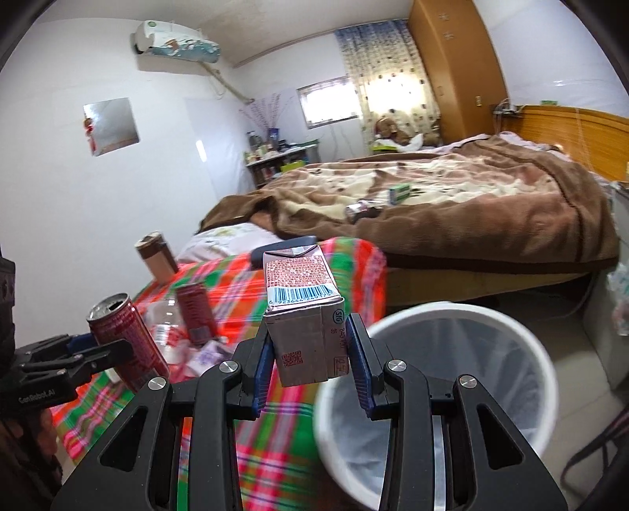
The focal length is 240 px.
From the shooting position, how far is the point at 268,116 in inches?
98.24

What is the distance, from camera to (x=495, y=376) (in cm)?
21.0

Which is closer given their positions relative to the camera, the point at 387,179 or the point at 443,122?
the point at 387,179

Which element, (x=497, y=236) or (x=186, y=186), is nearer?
(x=497, y=236)

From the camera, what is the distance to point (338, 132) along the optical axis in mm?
2462

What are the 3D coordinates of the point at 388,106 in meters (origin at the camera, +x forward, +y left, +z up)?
(2.130, -0.867, 1.667)

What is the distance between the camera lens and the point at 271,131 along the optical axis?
2560mm

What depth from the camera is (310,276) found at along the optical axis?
12.1cm

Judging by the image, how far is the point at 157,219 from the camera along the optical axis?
1.40 m

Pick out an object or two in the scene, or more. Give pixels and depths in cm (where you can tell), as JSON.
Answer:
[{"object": "white bin", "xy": [530, 354]}, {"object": "juice carton", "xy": [305, 315], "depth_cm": 10.0}]

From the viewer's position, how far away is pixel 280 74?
2.21 meters

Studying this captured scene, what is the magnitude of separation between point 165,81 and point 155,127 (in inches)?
20.18

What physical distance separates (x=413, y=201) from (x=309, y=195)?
1.590ft

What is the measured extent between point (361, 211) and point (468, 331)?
0.58 meters

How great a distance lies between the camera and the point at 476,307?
0.23 m

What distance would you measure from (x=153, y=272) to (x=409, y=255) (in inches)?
26.79

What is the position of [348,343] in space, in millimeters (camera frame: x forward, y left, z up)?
(105, -18, -37)

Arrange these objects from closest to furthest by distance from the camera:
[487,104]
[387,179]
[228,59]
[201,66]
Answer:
1. [387,179]
2. [487,104]
3. [201,66]
4. [228,59]
